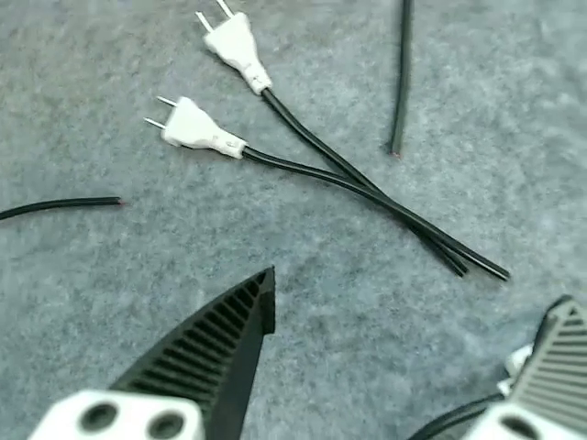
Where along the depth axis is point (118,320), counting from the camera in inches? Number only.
7.9
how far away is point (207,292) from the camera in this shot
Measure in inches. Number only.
7.6
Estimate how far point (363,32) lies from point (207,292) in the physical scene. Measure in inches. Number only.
5.8
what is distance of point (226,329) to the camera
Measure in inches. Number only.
4.0
